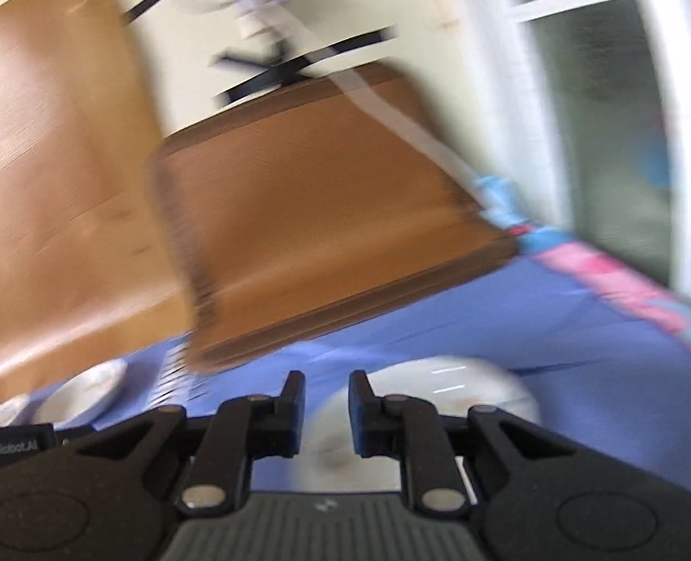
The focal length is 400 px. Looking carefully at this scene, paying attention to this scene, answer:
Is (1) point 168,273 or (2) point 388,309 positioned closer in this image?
(2) point 388,309

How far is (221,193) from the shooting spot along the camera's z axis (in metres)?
0.463

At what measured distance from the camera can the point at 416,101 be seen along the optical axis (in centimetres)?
47.9

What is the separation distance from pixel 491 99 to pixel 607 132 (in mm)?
174

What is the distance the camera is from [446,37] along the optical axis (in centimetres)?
47.9

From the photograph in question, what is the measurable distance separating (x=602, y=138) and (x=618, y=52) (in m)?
0.114

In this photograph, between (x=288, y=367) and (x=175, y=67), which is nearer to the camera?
(x=288, y=367)

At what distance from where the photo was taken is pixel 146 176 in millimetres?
460

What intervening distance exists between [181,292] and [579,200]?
55.7 cm

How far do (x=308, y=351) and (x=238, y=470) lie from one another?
0.274 m

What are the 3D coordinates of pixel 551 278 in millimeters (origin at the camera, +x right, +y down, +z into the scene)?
(181, -2, 324)

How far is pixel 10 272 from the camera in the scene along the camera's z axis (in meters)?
0.452

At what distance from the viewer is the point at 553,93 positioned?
1.405 feet

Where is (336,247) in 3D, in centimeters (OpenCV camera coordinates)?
(-1.1, -4.0, 49.4)

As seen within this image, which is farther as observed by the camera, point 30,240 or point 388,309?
point 30,240

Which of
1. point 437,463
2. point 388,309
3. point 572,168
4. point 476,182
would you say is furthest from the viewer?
point 476,182

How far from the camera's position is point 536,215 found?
553mm

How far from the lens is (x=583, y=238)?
1.640 ft

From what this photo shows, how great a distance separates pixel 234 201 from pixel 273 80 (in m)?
0.159

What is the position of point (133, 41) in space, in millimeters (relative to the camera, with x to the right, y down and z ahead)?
(-258, -300, 389)

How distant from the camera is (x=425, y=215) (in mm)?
503

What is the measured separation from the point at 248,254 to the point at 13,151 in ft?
1.217

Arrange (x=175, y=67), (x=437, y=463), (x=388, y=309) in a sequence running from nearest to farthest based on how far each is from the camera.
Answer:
(x=437, y=463) < (x=388, y=309) < (x=175, y=67)
